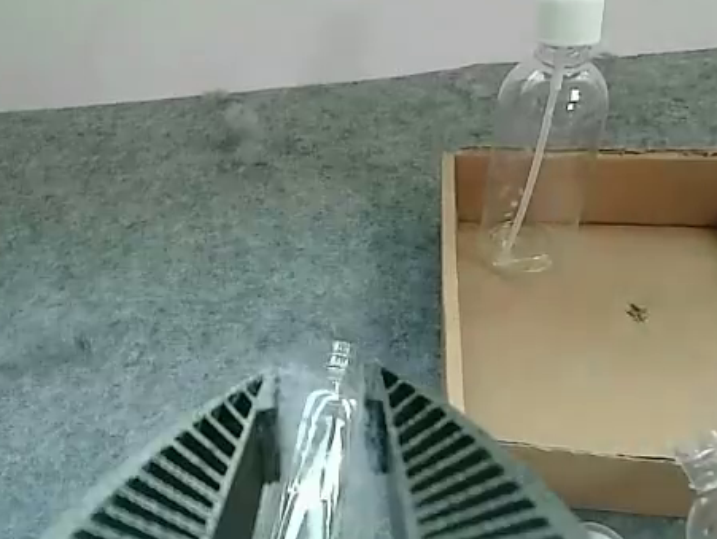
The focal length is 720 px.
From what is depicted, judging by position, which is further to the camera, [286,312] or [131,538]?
[286,312]

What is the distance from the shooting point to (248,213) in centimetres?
36.4

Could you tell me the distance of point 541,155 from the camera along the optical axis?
0.950ft

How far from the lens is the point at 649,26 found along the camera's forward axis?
1.487 feet

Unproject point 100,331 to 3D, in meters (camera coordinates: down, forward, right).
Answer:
(0.027, 0.310, -0.113)

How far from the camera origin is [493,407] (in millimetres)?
280

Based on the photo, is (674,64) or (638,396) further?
(674,64)

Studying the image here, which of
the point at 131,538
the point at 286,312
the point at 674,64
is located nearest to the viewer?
the point at 131,538

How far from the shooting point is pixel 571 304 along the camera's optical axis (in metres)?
0.318

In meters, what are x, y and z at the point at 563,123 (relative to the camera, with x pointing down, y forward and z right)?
(-0.055, 0.281, 0.077)

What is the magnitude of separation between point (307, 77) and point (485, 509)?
0.385 meters

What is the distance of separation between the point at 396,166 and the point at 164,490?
307 mm

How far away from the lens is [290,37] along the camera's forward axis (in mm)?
428

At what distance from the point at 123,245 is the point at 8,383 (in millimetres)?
88

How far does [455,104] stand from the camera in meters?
0.430

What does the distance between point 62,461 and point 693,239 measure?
290mm

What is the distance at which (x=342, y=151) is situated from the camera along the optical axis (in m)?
0.400

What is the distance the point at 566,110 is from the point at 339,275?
12.0 cm

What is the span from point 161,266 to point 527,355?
171 millimetres

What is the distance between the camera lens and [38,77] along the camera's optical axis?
42.3 centimetres

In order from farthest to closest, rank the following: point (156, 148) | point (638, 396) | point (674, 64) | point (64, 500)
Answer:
point (674, 64) > point (156, 148) > point (638, 396) > point (64, 500)

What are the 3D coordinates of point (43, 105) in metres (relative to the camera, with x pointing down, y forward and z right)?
(-0.101, 0.435, -0.194)

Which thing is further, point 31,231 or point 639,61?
point 639,61
